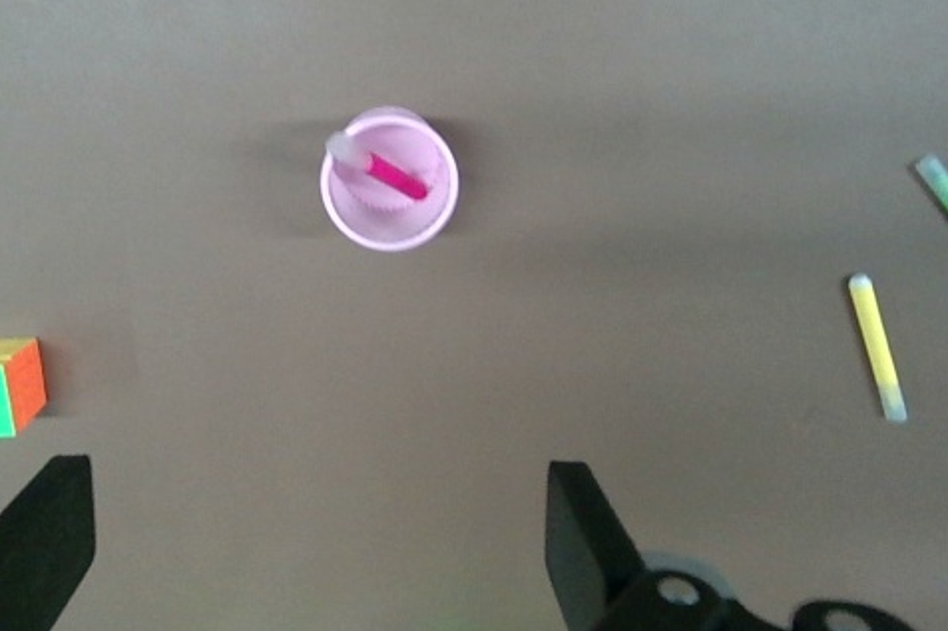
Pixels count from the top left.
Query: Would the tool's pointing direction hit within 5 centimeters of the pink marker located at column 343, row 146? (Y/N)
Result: N
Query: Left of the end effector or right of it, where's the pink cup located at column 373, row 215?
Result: Right
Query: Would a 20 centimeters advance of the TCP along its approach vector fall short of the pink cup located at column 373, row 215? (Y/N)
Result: Y
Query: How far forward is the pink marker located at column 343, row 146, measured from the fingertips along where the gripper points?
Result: 337 millimeters
